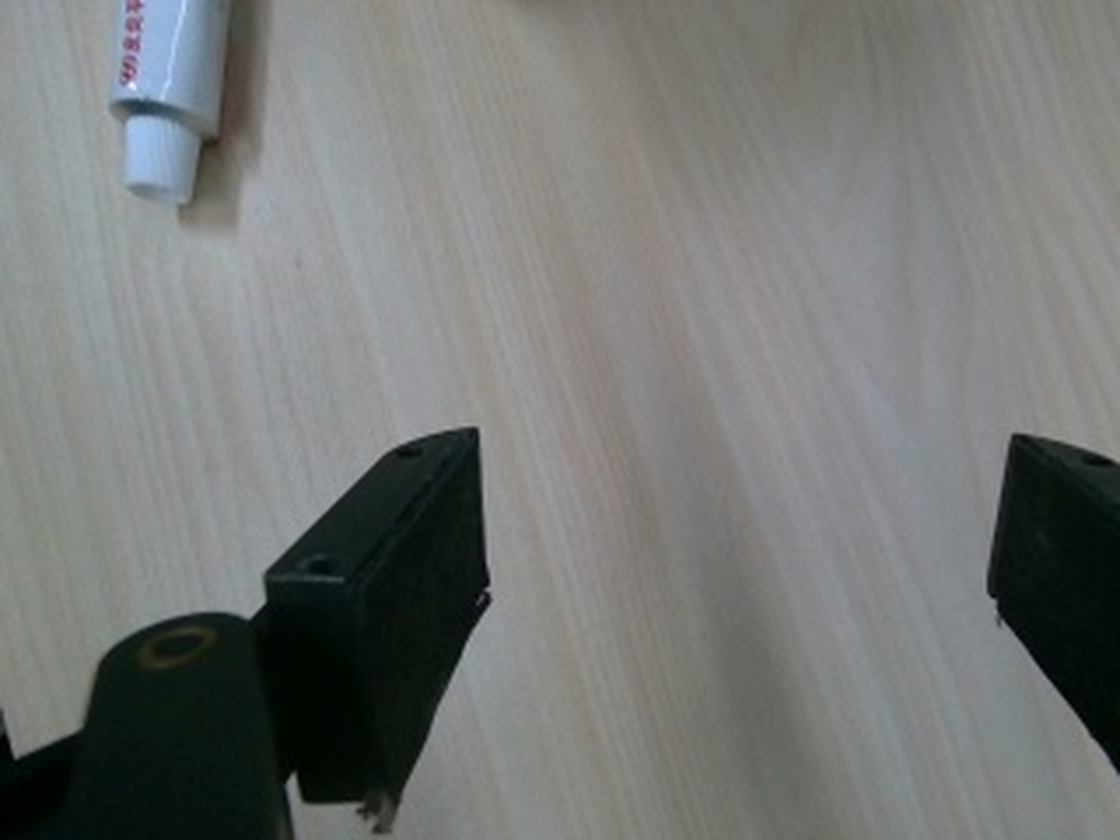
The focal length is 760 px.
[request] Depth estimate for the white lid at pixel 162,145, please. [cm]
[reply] Its depth is about 17.7 cm.
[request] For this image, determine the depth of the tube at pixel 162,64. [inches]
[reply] 6.9 in or so.
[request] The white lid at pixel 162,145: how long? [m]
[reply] Approximately 0.019 m.
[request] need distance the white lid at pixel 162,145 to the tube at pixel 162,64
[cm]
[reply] Best guess: 1.8 cm.
